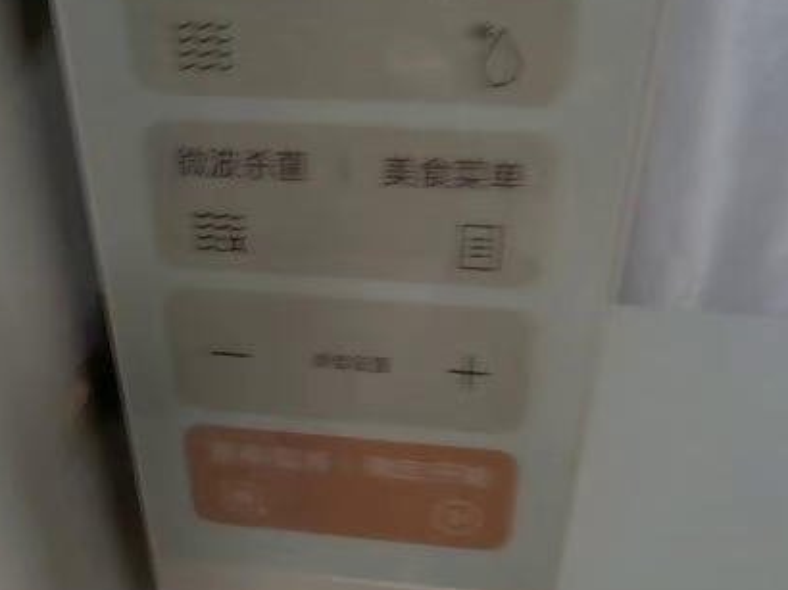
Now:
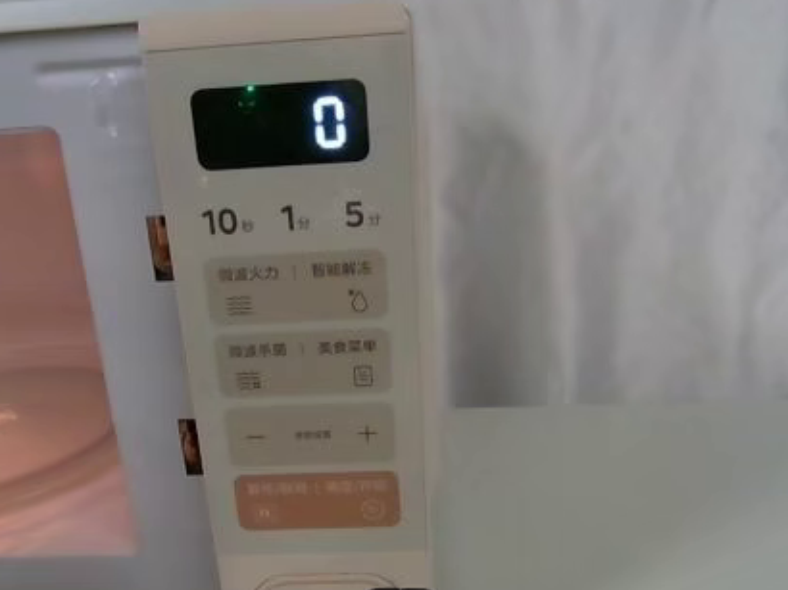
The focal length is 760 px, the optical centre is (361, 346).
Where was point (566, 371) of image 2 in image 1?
[696, 266]
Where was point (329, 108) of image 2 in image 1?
out of view
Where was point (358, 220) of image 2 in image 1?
out of view
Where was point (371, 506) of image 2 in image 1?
[456, 511]
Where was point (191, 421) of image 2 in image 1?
[101, 307]
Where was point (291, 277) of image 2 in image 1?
out of view
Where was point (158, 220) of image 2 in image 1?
out of view
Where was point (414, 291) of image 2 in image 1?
[643, 42]
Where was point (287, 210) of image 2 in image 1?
out of view
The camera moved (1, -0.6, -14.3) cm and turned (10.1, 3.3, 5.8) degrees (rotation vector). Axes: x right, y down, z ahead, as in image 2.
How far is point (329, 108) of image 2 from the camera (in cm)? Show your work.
Same point in image 1: out of view, so can't triangulate
Estimated depth ≈ 22.5 cm
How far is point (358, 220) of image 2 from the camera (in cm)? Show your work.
Same point in image 1: out of view, so can't triangulate
Estimated depth ≈ 23.6 cm
